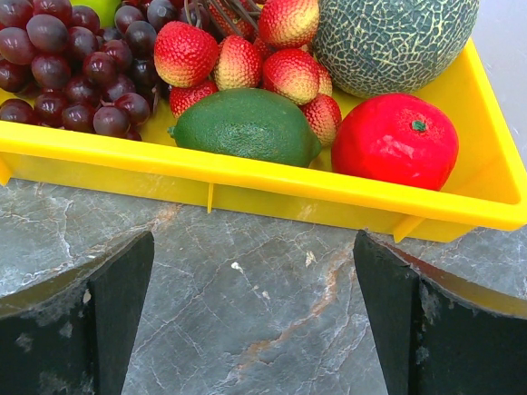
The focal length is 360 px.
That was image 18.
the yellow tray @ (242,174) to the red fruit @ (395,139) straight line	0.092 m
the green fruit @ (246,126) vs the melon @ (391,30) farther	the melon
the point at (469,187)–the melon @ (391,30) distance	0.117 m
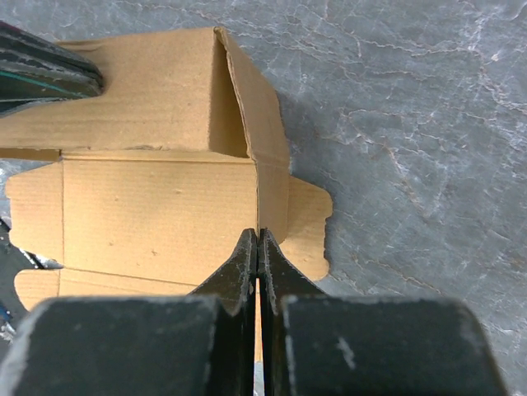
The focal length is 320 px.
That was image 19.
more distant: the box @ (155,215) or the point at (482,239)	the box @ (155,215)
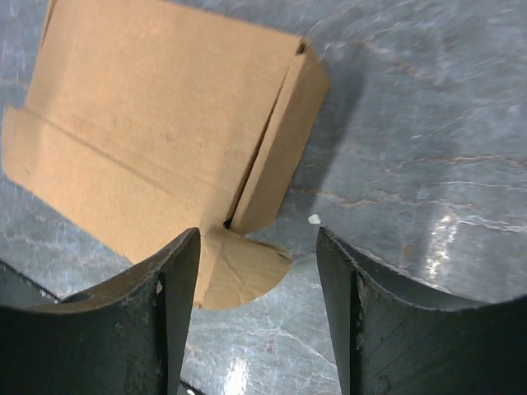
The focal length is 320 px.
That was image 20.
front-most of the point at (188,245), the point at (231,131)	the point at (188,245)
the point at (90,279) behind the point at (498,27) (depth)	0.124 m
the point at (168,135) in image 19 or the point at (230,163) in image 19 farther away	the point at (230,163) in image 19
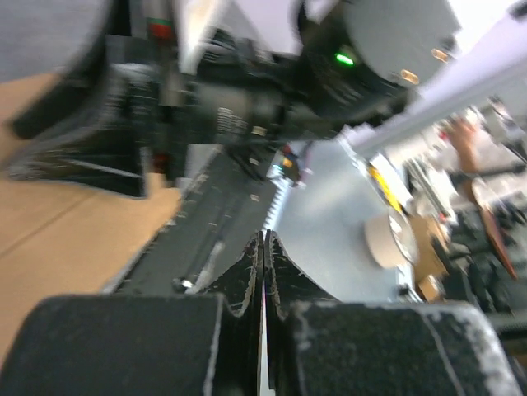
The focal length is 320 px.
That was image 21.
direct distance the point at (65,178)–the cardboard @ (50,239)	0.038 m
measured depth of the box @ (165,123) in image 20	0.165 m
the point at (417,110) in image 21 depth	0.762 m
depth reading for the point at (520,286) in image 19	0.185 m
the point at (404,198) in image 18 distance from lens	0.188 m
